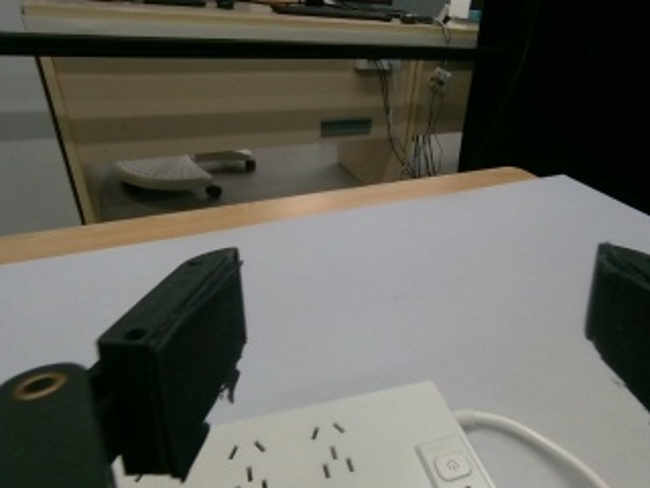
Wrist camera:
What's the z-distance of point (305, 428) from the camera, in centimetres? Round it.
25 centimetres.
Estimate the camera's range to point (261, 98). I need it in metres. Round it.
1.49 metres.
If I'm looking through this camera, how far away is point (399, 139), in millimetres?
1752 millimetres.
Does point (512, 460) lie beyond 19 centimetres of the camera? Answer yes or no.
Yes.
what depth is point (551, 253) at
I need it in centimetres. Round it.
47 centimetres.
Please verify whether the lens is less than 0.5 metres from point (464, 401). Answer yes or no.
Yes.
